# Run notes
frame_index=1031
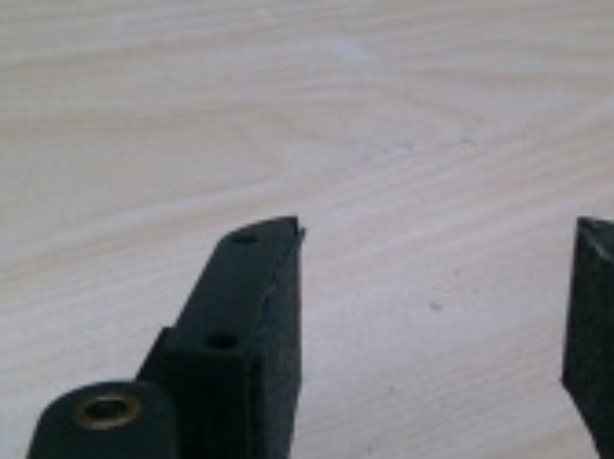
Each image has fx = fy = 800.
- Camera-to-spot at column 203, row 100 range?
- 0.244 m
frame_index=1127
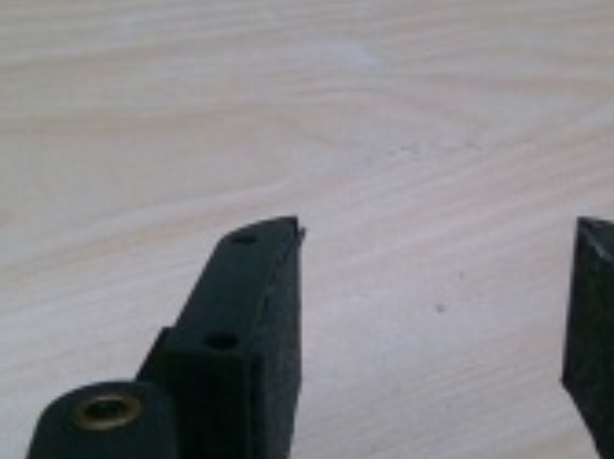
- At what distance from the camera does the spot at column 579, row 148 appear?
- 0.255 m
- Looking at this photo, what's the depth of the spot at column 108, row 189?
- 0.222 m
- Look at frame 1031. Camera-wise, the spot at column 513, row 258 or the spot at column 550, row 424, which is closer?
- The spot at column 550, row 424
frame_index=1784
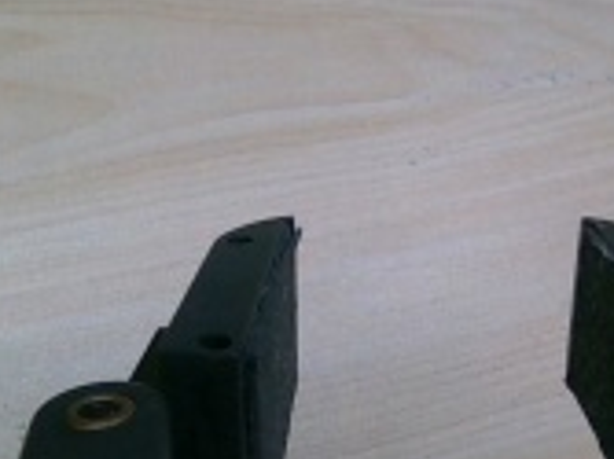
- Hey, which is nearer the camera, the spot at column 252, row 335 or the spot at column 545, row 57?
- The spot at column 252, row 335
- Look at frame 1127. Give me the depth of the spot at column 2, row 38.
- 0.249 m
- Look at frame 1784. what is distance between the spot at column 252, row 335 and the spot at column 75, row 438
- 0.021 m
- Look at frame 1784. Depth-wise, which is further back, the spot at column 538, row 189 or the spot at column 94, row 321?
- The spot at column 538, row 189
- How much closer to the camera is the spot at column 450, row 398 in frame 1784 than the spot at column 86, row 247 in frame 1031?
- 0.049 m
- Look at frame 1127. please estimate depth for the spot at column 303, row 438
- 0.186 m
